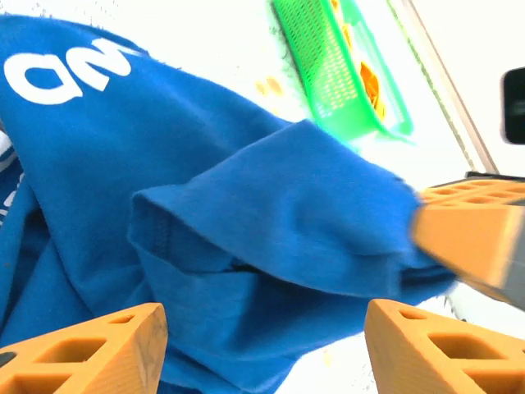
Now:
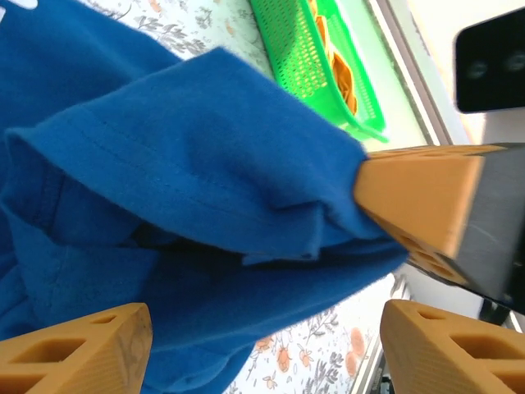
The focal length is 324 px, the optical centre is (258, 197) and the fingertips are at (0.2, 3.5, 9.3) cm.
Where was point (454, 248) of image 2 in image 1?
[499, 280]
